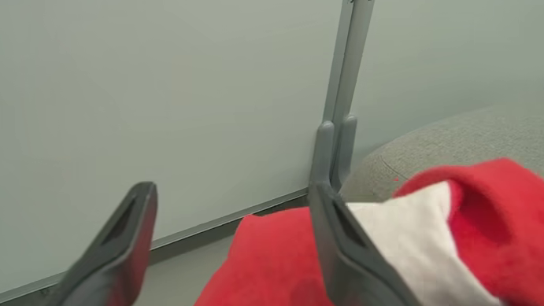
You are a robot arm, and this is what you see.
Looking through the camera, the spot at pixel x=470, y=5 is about 89.6 centimetres away.
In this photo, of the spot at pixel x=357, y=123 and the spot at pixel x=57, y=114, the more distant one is the spot at pixel x=357, y=123.
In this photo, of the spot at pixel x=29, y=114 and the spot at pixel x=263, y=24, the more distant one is the spot at pixel x=263, y=24.
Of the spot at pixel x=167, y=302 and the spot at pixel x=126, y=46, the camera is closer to the spot at pixel x=126, y=46.
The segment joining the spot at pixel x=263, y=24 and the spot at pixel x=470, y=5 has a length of 54.4 centimetres.
